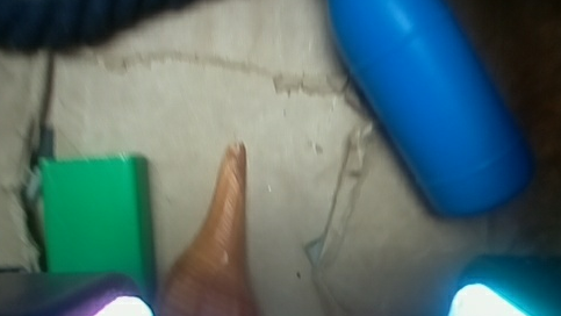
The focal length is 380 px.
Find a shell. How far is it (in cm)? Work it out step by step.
Location: (214, 271)
Edges: (164, 285), (249, 278)
Size in the image = sqrt((249 - 164)^2 + (285 - 278)^2) = 85 px
Real size ≈ 2.8 cm
Distance = focal length * real size / size in the image = 380 * 2.8 / 85 = 12.5 cm
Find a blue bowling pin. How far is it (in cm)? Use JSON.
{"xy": [416, 85], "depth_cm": 10.8}
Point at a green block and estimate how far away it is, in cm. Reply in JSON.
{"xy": [98, 213], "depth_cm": 12.1}
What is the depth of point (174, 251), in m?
0.133
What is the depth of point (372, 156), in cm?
13.4
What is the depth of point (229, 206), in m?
0.125
